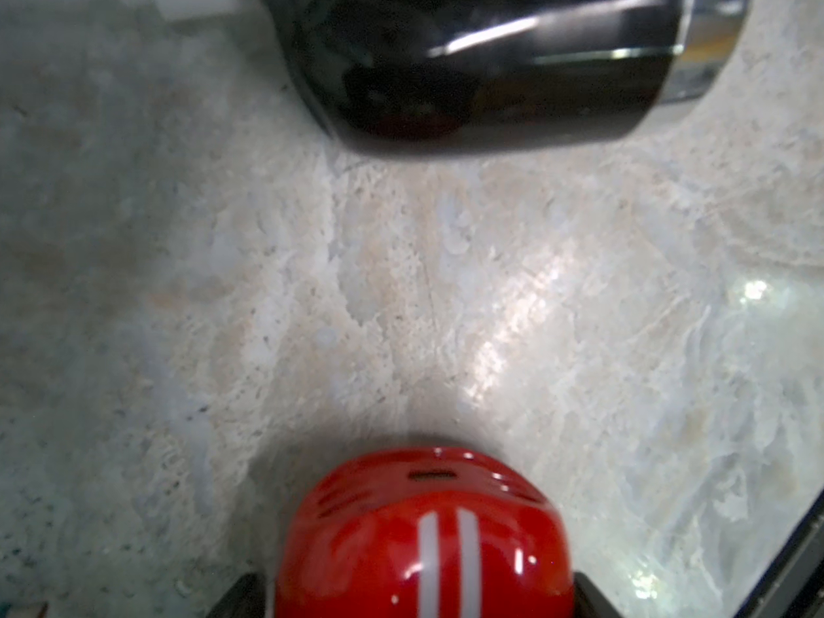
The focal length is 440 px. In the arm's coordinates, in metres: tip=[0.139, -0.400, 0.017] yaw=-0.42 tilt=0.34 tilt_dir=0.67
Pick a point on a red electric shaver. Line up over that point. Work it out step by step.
Red electric shaver: pixel (424, 550)
Going straight down, the gripper lands at: (412, 587)
Offset right in the image ≈ -0.002 m
Offset up in the image ≈ 0.023 m
Image right, in the arm's axes = (cos(yaw), sin(yaw)) = (cos(-0.42), sin(-0.42)) = (0.913, -0.408)
Image up, in the arm's axes = (-sin(yaw), cos(yaw)) = (0.408, 0.913)
Move = offset right × image right + offset up × image up = -0.002 × (0.913, -0.408) + 0.023 × (0.408, 0.913) = (0.008, 0.022) m
Target = tip + move = (0.139, -0.400) + (0.008, 0.022) = (0.147, -0.378) m
Distance to move = √(0.008² + 0.022²) = 0.023 m
Lined up to begin with (within 0.02 m)? 0.023 ≥ 0.02, so no
